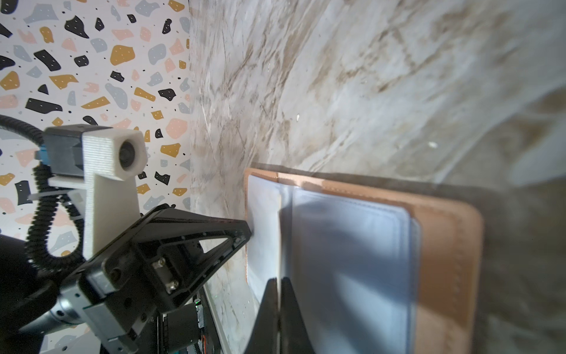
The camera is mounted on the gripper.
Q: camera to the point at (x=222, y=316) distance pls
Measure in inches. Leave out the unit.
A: 11.4
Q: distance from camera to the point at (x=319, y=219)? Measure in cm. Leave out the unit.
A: 10.1
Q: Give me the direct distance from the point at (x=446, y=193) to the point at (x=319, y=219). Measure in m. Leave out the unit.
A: 0.053
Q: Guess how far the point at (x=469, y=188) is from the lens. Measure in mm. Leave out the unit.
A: 57
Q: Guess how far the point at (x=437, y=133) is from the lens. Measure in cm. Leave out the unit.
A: 6.3
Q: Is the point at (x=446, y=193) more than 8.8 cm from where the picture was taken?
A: no
